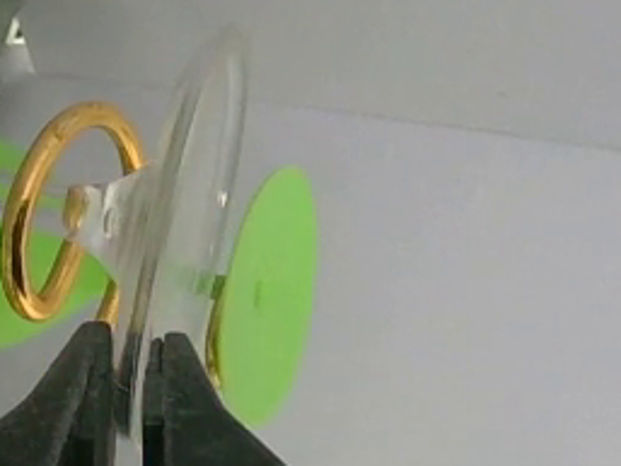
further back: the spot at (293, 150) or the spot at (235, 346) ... The spot at (293, 150)
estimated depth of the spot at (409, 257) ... 51 cm
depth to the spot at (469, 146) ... 52 cm
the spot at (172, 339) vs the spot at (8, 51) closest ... The spot at (172, 339)
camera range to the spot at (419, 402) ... 48 cm
